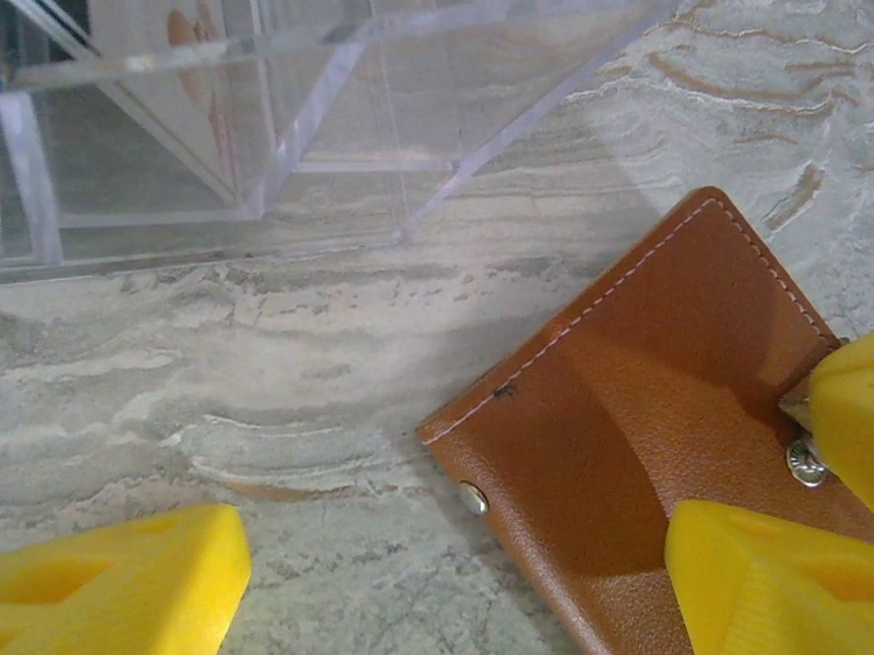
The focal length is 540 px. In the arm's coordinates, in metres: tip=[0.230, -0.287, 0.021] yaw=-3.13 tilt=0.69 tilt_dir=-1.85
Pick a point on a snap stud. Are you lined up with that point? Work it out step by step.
Snap stud: pixel (474, 498)
Spot straight below the gripper: (441, 523)
Error right in the image ≈ 0.004 m
Error up in the image ≈ 0.005 m
Image right, in the arm's axes = (cos(yaw), sin(yaw)) = (cos(-3.13), sin(-3.13)) = (-1.000, -0.012)
Image up, in the arm's axes = (-sin(yaw), cos(yaw)) = (0.012, -1.000)
Move = error right · image right + error up · image up = 0.004 · (-1.000, -0.012) + 0.005 · (0.012, -1.000) = (-0.004, -0.005) m
Goal = tip + move = (0.230, -0.287) + (-0.004, -0.005) = (0.226, -0.292) m
Length of the move = √((-0.004)² + (-0.005)²) = 0.006 m
Lined up (within 0.02 m)? 0.006 < 0.02, so yes
